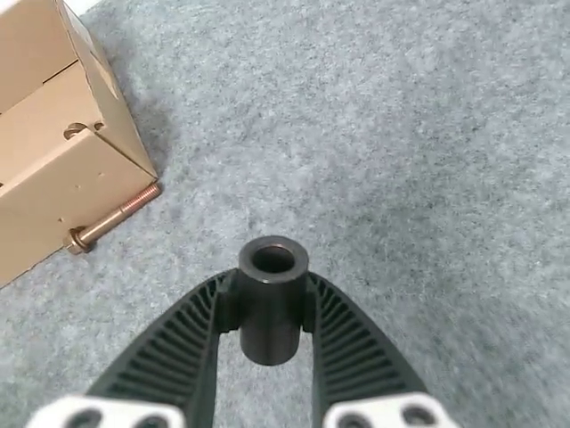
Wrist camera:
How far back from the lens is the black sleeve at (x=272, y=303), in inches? 4.4 in.
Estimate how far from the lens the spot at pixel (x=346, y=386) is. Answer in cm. 8.3 cm.
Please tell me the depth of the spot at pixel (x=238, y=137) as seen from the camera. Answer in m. 0.291 m.
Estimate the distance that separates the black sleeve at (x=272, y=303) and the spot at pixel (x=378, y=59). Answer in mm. 227 mm.
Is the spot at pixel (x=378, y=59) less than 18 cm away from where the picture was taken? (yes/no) No.
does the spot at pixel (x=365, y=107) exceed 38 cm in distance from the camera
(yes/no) No.
